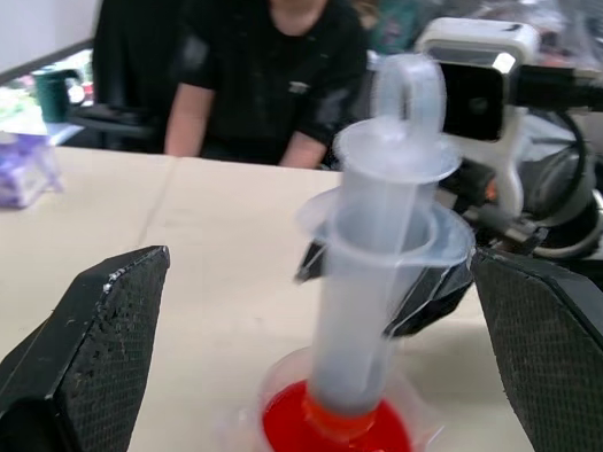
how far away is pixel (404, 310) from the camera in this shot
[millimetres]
162 millimetres.
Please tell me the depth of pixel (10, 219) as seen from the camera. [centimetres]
47.3 centimetres.
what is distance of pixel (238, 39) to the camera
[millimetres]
880 millimetres.
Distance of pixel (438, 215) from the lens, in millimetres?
163 millimetres.
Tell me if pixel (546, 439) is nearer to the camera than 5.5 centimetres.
No.
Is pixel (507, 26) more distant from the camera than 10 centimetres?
Yes.
